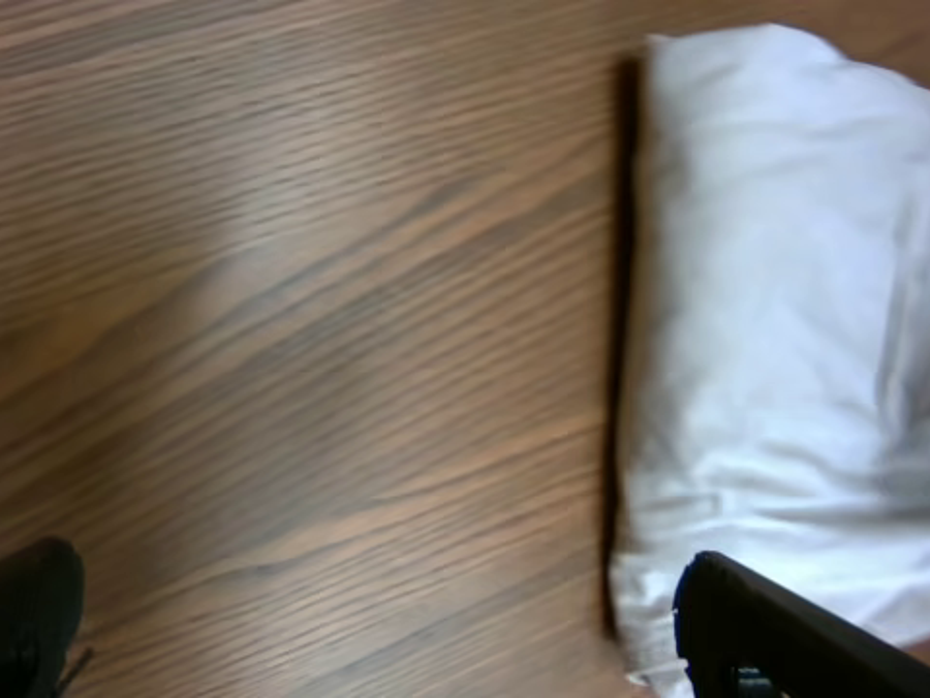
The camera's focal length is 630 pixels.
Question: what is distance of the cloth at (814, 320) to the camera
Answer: 11.5 inches.

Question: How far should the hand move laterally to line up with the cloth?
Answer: 7.9 inches to the right.

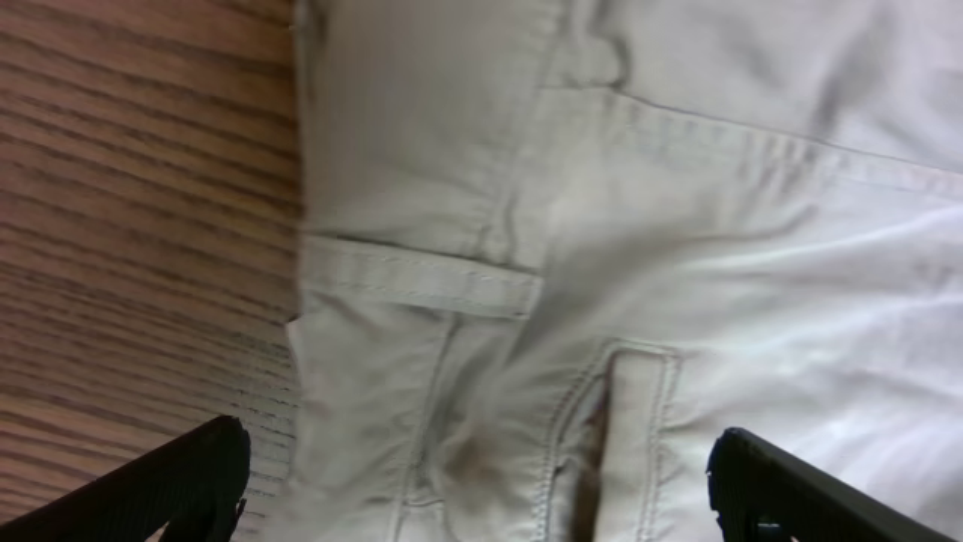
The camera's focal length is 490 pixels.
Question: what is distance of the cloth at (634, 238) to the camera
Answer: 5.8 inches.

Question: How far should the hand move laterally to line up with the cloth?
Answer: 1.8 inches to the right.

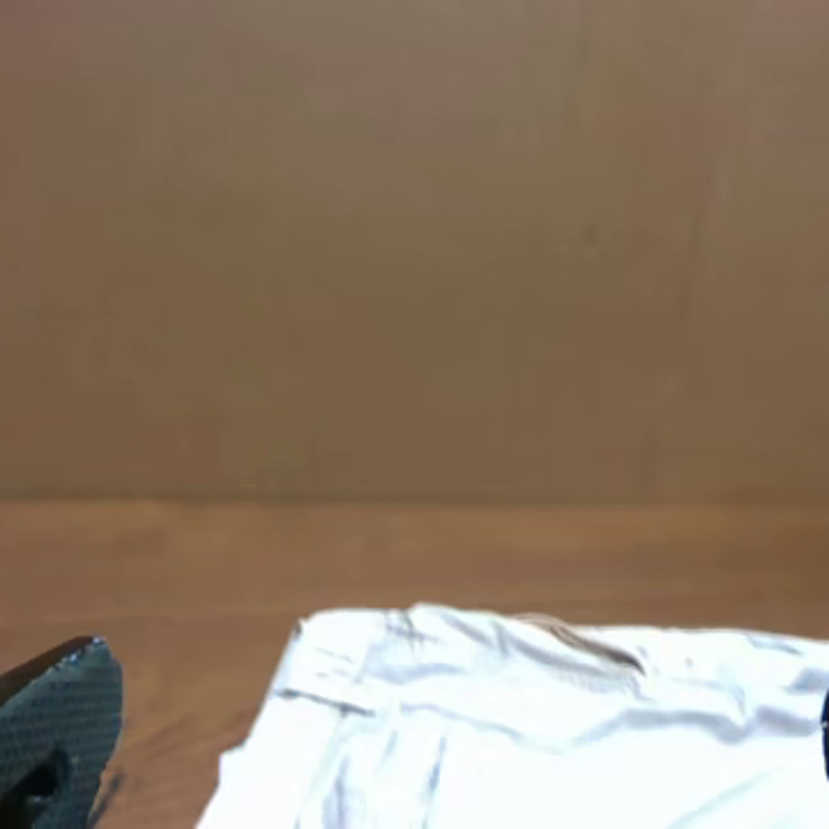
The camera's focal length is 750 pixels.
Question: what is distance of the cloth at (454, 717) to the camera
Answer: 16.2 inches.

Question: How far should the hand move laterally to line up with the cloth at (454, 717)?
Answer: 0.6 inches to the left.

